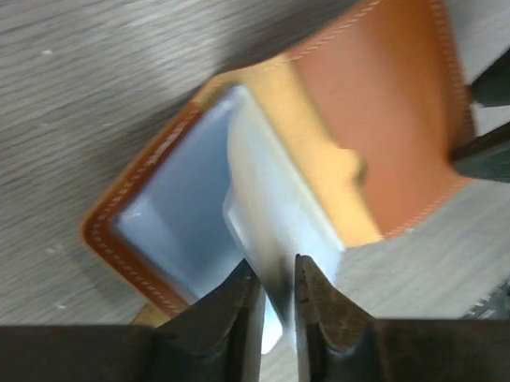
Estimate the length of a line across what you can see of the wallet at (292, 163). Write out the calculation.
Real size ≈ 14.8 cm
Endpoints: (108, 263), (460, 72)
Size in the image = √((460 - 108)² + (263 - 72)²) = 400 px
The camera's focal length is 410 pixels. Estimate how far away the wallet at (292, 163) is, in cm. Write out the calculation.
Depth = focal length × real size / size in the image = 410 × 14.8 / 400 = 15.2 cm
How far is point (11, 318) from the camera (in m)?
0.137
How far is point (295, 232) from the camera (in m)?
0.155
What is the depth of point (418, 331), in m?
0.034
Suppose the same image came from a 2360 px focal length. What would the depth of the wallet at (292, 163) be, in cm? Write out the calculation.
Depth = focal length × real size / size in the image = 2360 × 14.8 / 400 = 87.3 cm
